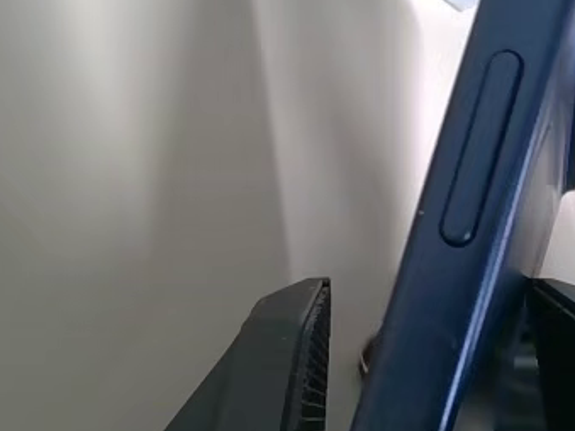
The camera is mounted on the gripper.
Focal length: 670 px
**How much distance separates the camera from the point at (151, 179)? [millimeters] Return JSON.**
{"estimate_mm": 102}

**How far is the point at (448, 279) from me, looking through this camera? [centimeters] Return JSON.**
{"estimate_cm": 6.8}

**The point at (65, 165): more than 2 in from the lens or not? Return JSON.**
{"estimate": true}

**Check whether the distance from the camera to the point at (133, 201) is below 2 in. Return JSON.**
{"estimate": false}

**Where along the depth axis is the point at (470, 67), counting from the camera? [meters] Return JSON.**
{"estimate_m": 0.073}

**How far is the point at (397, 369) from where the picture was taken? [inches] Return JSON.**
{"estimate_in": 2.7}

